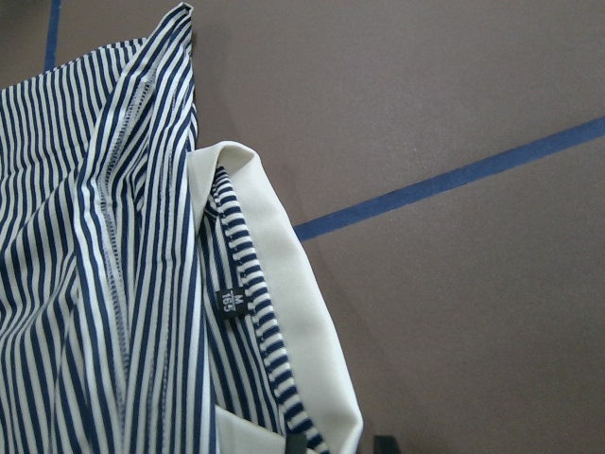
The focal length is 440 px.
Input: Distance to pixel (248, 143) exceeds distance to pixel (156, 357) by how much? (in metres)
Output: Roughly 0.079 m
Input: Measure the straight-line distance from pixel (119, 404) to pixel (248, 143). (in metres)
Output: Roughly 0.165 m
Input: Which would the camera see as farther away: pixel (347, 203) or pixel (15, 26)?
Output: Pixel (15, 26)
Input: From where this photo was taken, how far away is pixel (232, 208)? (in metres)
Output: Roughly 0.234 m
